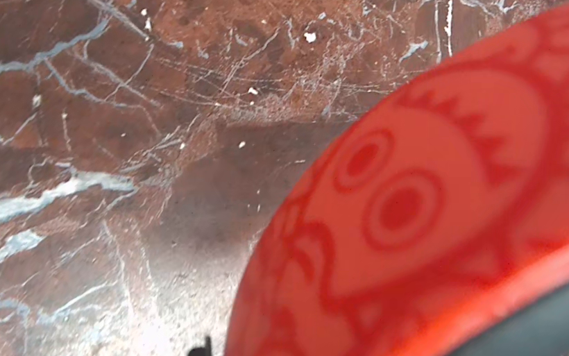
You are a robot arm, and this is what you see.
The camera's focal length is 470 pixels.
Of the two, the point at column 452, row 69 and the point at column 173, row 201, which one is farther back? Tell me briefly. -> I'd go with the point at column 173, row 201.
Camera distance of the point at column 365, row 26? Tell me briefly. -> It's 25.7 centimeters away.
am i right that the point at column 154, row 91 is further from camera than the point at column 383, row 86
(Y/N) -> N.
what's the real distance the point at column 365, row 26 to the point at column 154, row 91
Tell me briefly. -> roughly 12.2 centimeters
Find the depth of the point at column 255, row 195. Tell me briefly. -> Maybe 24.2 centimeters.
